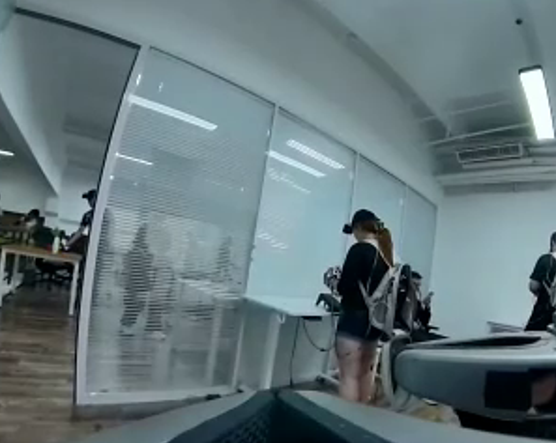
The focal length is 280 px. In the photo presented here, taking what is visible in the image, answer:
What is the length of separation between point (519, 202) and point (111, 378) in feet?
20.149

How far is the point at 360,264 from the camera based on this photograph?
192.7 cm

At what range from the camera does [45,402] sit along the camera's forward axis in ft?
4.351

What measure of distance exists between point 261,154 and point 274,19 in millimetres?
1503

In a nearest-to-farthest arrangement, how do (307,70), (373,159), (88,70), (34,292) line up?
1. (88,70)
2. (307,70)
3. (373,159)
4. (34,292)

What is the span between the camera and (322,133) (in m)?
3.004

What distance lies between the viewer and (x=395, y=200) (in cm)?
389.3

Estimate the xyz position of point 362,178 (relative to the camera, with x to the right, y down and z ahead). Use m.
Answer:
(1.024, -0.537, 3.397)

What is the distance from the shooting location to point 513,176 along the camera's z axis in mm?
3952

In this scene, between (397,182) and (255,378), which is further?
(397,182)

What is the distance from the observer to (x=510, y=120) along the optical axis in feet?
11.873

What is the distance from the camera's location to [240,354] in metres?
2.264

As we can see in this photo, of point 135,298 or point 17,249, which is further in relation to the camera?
point 17,249

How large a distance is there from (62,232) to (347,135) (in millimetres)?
4313

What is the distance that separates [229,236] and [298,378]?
5.456ft

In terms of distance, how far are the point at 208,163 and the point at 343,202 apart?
1624mm

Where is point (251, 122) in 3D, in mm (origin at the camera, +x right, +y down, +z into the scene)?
(-228, -875, 2449)

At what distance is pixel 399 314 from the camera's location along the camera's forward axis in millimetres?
1945

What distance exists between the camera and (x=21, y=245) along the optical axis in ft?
10.822

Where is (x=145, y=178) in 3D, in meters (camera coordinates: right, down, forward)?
(-0.921, -0.313, 1.876)

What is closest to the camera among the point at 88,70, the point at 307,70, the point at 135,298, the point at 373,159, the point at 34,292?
the point at 135,298

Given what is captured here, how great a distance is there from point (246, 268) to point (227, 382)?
1.015 m

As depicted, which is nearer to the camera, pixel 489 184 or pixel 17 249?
pixel 17 249
